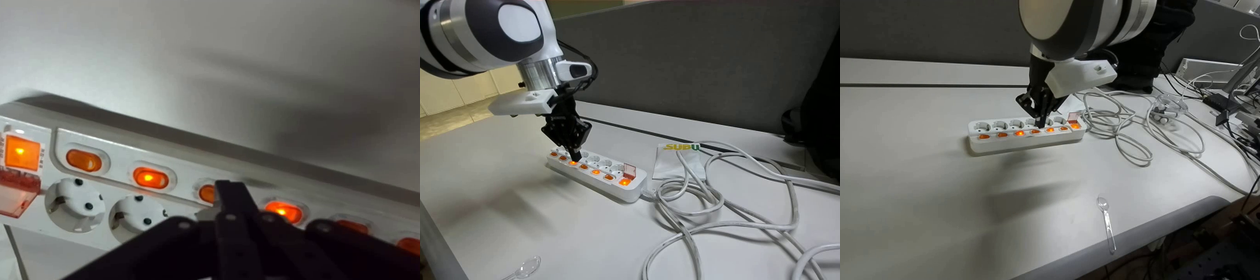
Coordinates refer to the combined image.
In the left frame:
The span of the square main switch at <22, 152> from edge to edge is 2 cm.
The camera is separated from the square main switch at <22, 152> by 21 cm.
